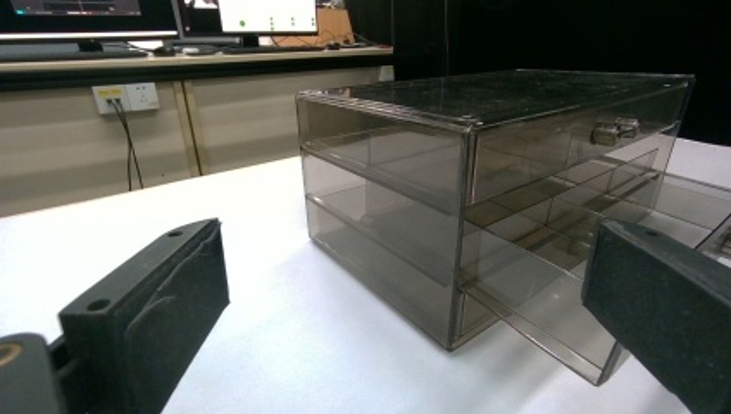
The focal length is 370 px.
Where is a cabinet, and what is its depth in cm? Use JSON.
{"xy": [481, 173], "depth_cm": 14.1}
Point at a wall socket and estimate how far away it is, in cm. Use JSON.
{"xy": [124, 95], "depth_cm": 99.0}
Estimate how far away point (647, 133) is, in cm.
22.1
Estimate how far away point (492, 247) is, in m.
0.154
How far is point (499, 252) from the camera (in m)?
0.151
